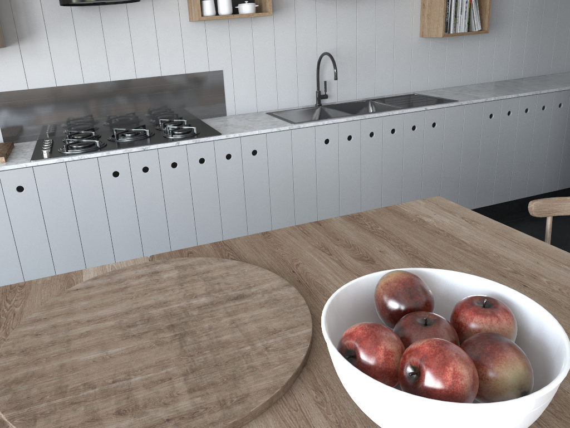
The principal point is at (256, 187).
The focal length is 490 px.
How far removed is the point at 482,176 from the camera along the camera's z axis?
3.40 m

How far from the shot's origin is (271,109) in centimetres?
335

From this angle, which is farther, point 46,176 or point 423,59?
point 423,59

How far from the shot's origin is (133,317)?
3.28ft

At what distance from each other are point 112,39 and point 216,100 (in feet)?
2.39

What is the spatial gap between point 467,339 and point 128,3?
267 centimetres

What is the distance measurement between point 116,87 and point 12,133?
0.65 metres

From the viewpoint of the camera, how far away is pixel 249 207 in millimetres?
2864

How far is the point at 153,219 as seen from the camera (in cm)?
269

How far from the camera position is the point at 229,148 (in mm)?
2719

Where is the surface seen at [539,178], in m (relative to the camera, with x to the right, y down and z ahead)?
(2.06, -0.07, 3.59)

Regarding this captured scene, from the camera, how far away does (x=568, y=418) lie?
2.32 ft

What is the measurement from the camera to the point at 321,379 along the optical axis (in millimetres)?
818

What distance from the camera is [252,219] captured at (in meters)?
2.89

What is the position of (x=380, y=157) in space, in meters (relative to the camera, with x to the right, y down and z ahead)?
(0.77, -0.19, 3.08)

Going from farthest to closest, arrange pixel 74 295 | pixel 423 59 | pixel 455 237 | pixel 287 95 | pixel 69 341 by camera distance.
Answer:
pixel 423 59
pixel 287 95
pixel 455 237
pixel 74 295
pixel 69 341

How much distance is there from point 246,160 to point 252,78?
735 mm

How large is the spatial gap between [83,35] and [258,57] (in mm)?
1080

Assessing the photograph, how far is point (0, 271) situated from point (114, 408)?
2.04 metres

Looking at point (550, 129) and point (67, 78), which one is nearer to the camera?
point (67, 78)

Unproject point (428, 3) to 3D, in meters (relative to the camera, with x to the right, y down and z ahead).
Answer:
(1.20, -1.28, 3.43)

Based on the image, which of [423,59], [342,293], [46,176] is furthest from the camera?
[423,59]
